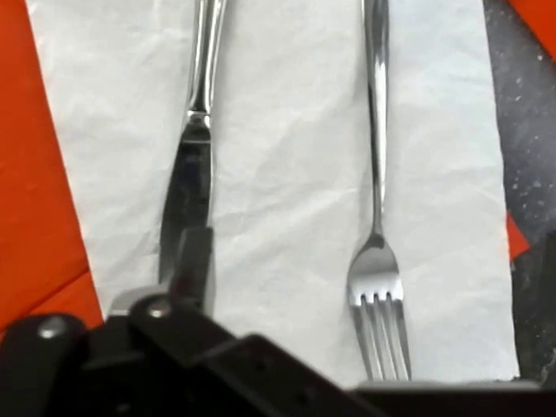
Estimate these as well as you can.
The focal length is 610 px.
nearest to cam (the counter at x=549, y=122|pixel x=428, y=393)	Pixel x=428, y=393
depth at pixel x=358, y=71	10.8 inches
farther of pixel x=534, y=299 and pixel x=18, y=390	Pixel x=534, y=299
